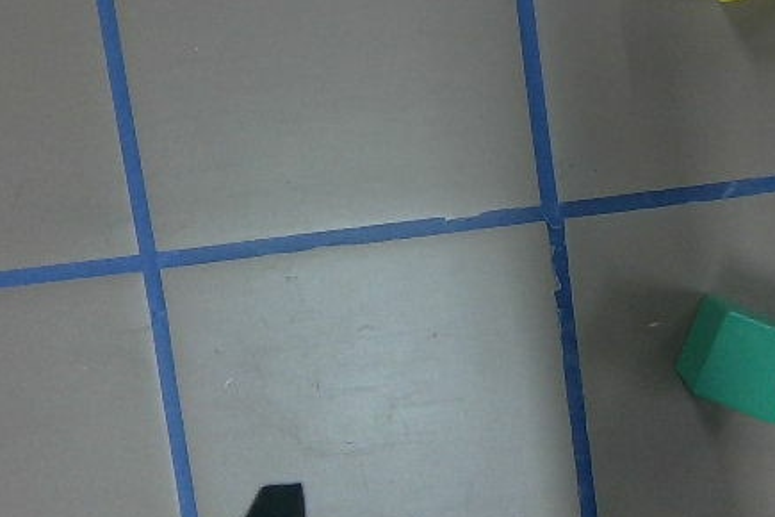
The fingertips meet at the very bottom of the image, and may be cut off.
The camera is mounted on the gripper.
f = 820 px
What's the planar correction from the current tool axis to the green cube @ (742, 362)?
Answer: 12.5 centimetres right; 6.1 centimetres down.
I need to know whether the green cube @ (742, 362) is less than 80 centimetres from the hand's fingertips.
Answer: Yes.
